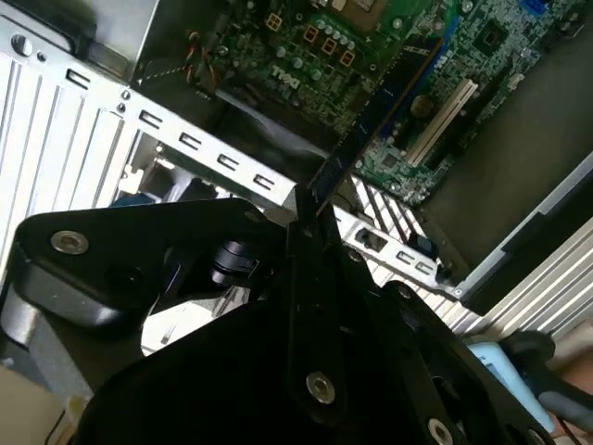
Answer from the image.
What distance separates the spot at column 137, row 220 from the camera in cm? 8.6 cm
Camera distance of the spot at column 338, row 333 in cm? 7.8 cm
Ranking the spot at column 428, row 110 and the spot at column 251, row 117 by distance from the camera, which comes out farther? The spot at column 428, row 110
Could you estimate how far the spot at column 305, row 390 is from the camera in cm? 6.1 cm
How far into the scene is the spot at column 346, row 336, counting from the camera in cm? 8.9 cm
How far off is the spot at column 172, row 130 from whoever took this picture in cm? 19.0 cm
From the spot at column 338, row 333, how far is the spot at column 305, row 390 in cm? 1.9 cm
